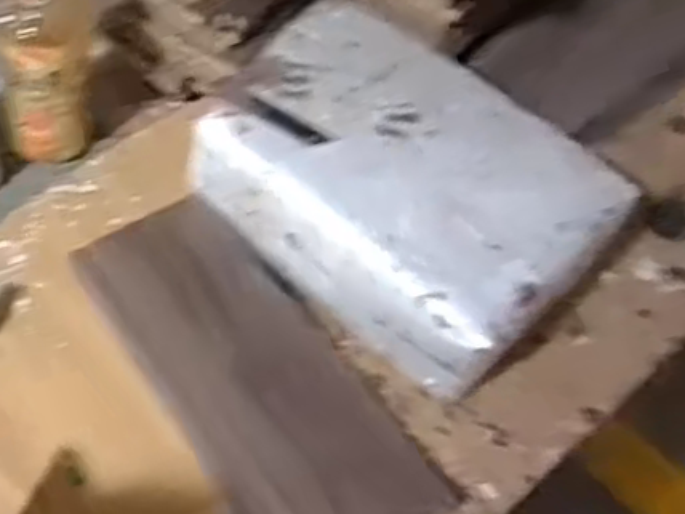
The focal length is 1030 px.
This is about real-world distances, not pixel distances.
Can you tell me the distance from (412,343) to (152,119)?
321 mm

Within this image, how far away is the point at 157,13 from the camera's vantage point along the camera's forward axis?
825mm

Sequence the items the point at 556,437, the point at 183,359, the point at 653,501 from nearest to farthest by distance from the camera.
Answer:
the point at 183,359
the point at 556,437
the point at 653,501

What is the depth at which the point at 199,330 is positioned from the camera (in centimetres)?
74.4

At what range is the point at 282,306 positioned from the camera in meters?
0.76

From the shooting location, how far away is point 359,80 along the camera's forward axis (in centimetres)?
82.6

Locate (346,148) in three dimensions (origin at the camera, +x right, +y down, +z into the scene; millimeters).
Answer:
(1, -79, 767)

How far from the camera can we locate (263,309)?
0.76 m

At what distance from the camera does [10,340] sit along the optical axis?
74.6 cm

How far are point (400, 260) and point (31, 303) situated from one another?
0.28 metres

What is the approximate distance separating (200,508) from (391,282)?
0.20m

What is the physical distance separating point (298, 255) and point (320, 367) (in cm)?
8.5

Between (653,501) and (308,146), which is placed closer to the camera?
(308,146)

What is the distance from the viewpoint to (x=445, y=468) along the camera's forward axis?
0.75 metres

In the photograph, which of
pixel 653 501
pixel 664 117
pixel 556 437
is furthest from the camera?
pixel 653 501

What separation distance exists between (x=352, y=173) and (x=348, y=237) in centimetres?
4.8

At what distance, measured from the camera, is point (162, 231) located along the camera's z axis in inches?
31.73

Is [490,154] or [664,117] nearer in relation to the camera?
[490,154]

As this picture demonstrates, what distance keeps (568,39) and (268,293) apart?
44.3 centimetres

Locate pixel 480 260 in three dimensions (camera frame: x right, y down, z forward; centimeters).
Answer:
(9.0, 0.2, 74.5)

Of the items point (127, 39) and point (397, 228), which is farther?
point (127, 39)

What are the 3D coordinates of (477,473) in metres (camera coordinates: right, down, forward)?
(0.087, 0.146, 0.747)

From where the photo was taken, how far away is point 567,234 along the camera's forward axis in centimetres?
76.9
